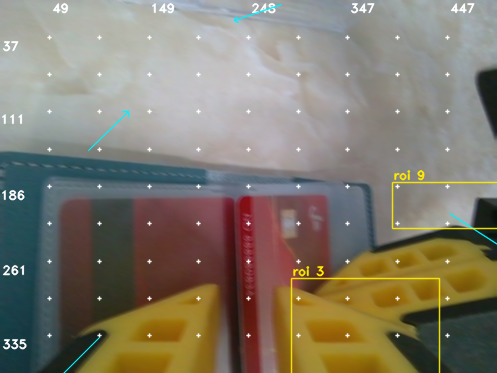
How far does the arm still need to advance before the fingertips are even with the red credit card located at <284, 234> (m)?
0.026 m

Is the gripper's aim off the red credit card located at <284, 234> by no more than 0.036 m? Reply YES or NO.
YES

